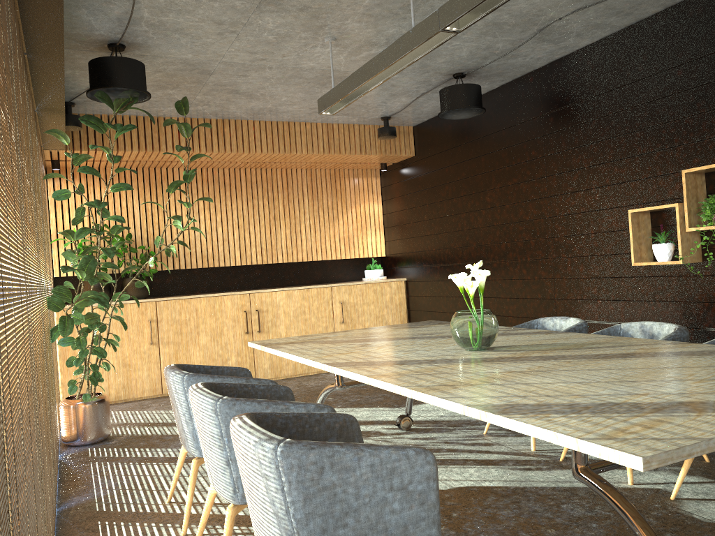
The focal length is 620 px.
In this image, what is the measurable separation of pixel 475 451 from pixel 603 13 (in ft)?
12.5

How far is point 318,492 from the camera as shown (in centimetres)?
205

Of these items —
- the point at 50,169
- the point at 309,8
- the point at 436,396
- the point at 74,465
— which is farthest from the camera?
the point at 50,169

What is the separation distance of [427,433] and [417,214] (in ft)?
14.3

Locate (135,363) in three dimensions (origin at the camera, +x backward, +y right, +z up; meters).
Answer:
(-7.85, -2.81, -1.21)

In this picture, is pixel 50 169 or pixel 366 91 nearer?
pixel 366 91

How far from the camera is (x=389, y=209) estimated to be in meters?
9.88

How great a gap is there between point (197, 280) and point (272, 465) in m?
7.27

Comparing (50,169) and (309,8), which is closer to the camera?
(309,8)

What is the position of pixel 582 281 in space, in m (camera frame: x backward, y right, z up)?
(-6.28, 2.29, -0.14)

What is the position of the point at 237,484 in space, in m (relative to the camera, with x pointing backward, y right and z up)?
(-2.87, -0.56, -1.00)

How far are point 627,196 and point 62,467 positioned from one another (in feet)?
18.0

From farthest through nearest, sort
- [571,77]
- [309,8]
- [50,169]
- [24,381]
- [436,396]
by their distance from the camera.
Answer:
[50,169], [571,77], [309,8], [436,396], [24,381]

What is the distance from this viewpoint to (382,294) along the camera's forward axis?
9367 millimetres

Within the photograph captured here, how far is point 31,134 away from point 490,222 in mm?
5103

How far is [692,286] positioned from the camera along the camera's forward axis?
204 inches

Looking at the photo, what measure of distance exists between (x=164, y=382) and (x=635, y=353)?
6.25 m

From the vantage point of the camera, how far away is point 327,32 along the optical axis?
5255 mm

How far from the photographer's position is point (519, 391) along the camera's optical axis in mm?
2544

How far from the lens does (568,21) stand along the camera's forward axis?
5389 mm

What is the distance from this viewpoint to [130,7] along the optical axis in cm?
452

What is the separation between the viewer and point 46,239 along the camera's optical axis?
6.32 metres

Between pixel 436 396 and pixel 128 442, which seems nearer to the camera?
pixel 436 396
